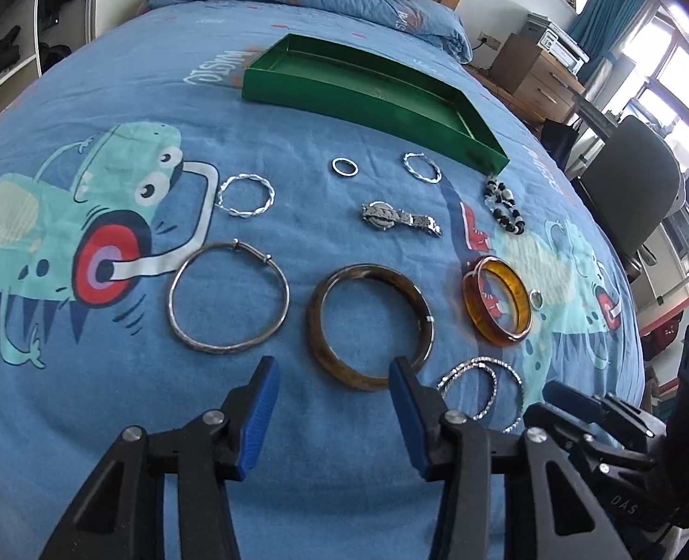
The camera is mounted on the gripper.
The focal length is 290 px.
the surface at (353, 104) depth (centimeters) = 24.0
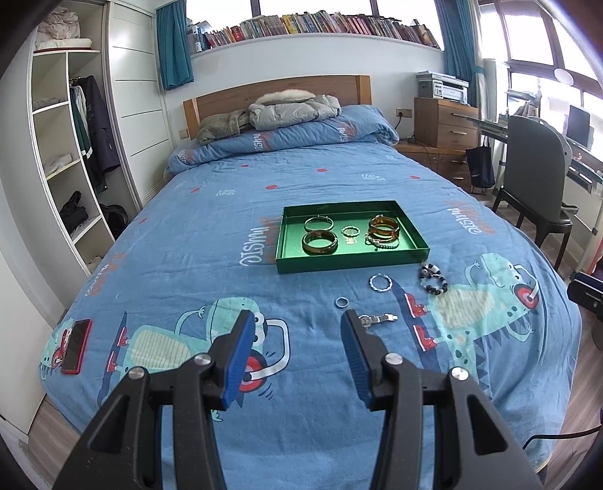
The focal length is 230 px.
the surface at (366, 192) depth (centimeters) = 71.7
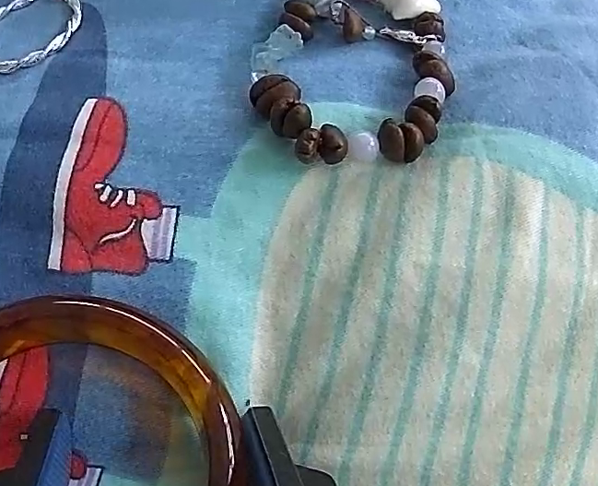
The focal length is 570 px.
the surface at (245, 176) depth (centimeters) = 13.1
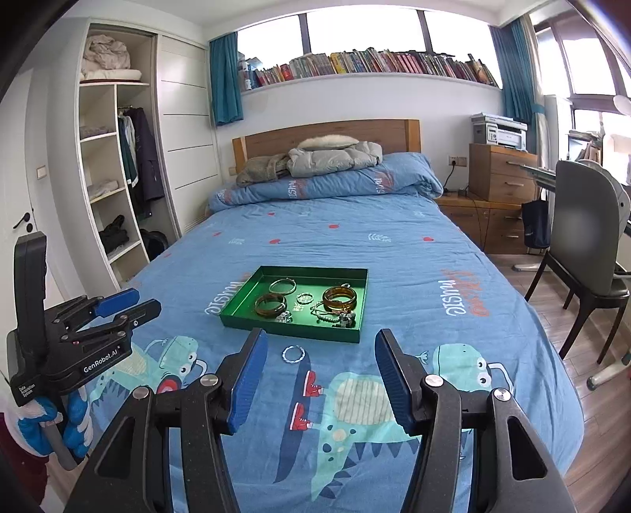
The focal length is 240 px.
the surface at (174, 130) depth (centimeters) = 137.5
